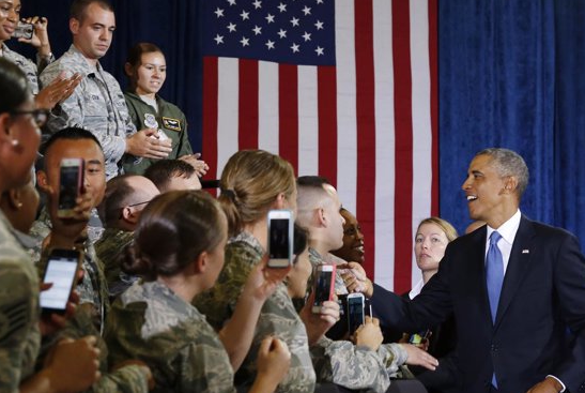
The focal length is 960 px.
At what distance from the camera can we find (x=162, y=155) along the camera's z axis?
514 centimetres

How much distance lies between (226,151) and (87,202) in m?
4.88

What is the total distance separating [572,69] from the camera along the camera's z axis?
901cm

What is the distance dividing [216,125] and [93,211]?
347 cm

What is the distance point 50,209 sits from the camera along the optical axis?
8.66 feet

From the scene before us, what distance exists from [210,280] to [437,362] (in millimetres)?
1969

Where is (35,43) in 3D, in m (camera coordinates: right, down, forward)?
(-1.47, -0.87, 5.45)

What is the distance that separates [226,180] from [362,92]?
5450 mm

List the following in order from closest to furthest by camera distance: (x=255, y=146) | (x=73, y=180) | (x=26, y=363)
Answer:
1. (x=26, y=363)
2. (x=73, y=180)
3. (x=255, y=146)

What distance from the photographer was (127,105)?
580 centimetres

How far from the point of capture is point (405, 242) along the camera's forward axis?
8265 mm

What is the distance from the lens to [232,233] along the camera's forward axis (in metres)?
2.77

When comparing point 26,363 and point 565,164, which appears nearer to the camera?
point 26,363

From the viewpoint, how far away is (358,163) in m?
8.19

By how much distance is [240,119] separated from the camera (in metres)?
7.82

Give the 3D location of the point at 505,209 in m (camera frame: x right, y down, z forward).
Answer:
(0.95, 0.06, 4.31)

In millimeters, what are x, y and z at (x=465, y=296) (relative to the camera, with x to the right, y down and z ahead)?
(768, 441, 4262)

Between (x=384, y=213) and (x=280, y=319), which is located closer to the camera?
(x=280, y=319)

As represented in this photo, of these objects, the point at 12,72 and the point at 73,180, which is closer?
the point at 12,72

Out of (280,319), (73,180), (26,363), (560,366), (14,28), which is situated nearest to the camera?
(26,363)

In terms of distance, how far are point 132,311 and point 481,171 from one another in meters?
2.58

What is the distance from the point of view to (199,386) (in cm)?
215

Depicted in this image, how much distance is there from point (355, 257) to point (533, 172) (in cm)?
402
